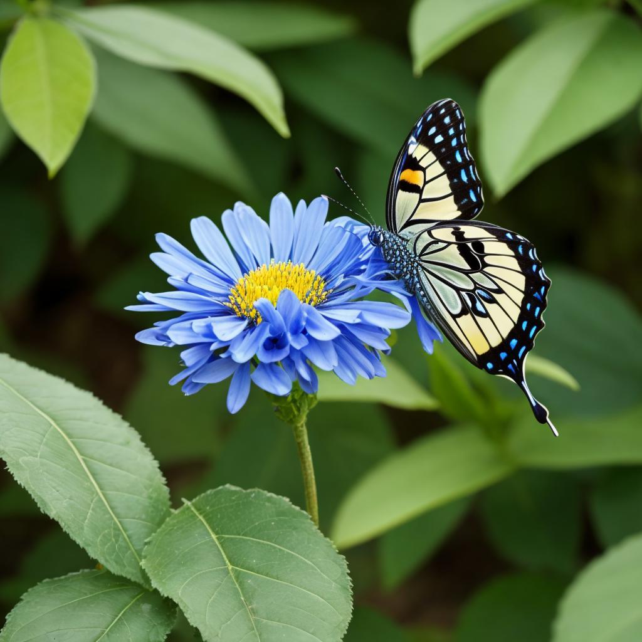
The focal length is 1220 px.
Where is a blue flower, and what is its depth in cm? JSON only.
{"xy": [276, 301], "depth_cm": 27.1}
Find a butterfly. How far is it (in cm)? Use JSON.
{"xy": [461, 252], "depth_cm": 29.4}
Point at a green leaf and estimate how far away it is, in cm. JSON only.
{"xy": [183, 52], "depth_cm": 34.6}
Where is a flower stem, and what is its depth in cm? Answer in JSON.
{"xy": [306, 469], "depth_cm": 25.9}
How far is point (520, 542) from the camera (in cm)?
42.8
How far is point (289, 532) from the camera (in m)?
0.252
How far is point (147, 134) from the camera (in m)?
0.401
